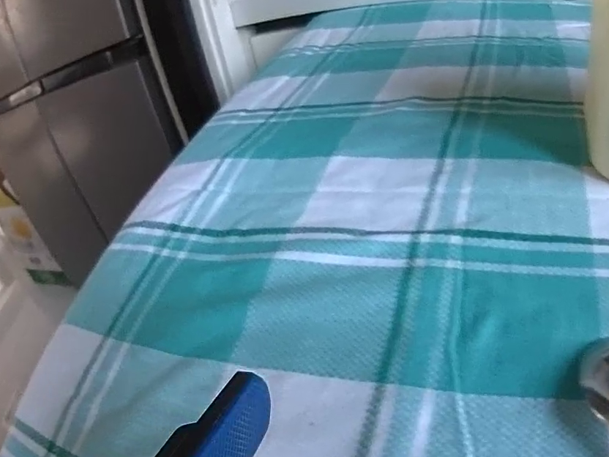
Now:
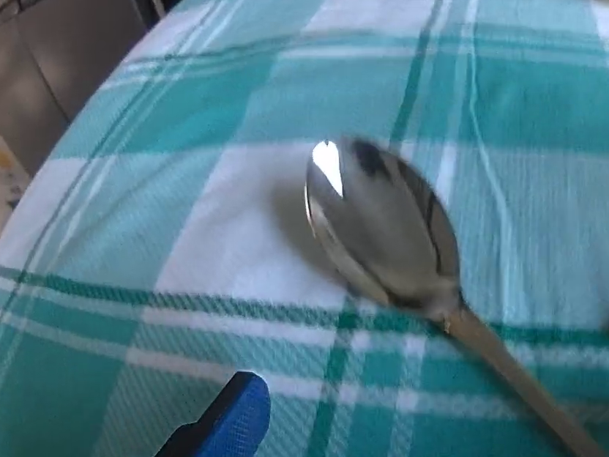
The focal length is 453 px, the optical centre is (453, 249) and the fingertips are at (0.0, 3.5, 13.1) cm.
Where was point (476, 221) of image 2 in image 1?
out of view
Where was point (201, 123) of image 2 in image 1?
[204, 329]
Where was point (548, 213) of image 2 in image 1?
out of view
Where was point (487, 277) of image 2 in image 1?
out of view
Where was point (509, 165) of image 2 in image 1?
[482, 415]
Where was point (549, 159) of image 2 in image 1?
[520, 406]
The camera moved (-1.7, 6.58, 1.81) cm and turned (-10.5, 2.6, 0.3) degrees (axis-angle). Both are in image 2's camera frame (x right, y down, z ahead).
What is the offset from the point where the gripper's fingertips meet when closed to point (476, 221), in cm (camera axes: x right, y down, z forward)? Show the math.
Match in image 1: out of view, so can't triangulate
Depth by eye: about 15.1 cm
Right of the camera = (x - centre x) * depth / focal length = (476 - 453) * 15.1 / 453 = 0.8 cm
Down from the camera = (y - centre y) * depth / focal length = (221 - 249) * 15.1 / 453 = -0.9 cm
From the fingertips = (right, down, depth) - fingertips = (0.8, -0.9, 15.1) - (0.0, 3.5, 13.1) = (0.8, -4.4, 2.0) cm
Between the fingers? no
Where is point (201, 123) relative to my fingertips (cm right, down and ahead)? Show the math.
Match in image 1: (204, 329)
Lens distortion: too large to triangulate
Depth by eye: about 19.3 cm
Right of the camera: about -12.5 cm
Down from the camera: about -6.2 cm
From the fingertips = (right, down, depth) - fingertips = (-12.5, -6.2, 19.3) - (0.0, 3.5, 13.1) = (-12.5, -9.7, 6.2) cm
Between the fingers? no
